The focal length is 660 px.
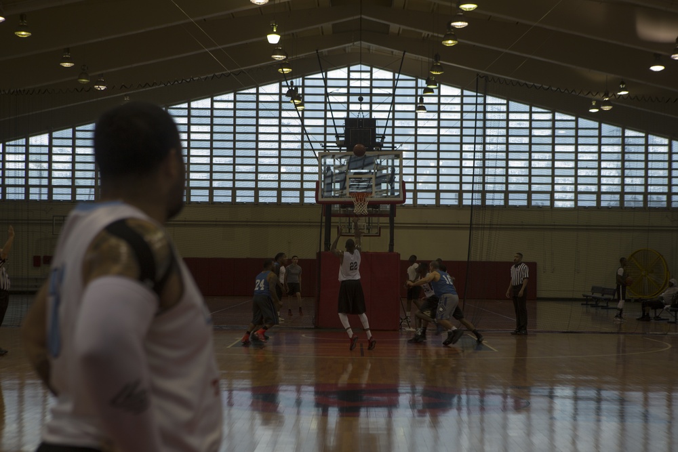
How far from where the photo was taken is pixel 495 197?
2758 centimetres

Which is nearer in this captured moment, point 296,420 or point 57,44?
point 296,420

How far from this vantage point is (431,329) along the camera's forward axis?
51.2ft

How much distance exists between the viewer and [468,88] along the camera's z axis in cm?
2727

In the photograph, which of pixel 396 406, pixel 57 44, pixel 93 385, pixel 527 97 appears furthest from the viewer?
pixel 527 97

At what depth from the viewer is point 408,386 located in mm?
8172

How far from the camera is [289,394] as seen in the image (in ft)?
24.8

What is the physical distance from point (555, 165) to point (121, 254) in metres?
27.5

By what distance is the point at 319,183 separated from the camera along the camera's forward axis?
54.5 ft

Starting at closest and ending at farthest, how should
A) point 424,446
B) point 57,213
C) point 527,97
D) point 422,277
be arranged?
point 424,446 → point 422,277 → point 527,97 → point 57,213

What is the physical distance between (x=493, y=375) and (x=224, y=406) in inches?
162

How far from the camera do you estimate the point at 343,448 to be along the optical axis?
5.35 meters

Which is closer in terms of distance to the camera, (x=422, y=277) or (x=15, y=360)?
(x=15, y=360)

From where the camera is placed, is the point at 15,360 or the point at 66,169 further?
the point at 66,169

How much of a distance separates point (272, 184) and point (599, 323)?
14.7 meters

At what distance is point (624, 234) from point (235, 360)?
2136cm

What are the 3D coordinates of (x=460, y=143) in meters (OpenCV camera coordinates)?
(5.14, -3.51, 27.88)

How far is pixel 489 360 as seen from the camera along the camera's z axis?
10.6m

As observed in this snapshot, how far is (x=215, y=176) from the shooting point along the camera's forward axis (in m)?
27.4

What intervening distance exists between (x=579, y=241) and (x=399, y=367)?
1973cm

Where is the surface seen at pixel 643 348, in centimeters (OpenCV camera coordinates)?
(587, 237, 1265)

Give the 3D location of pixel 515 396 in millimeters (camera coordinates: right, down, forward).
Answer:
(2080, 2004, 7727)

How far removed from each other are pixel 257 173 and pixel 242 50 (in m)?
5.43
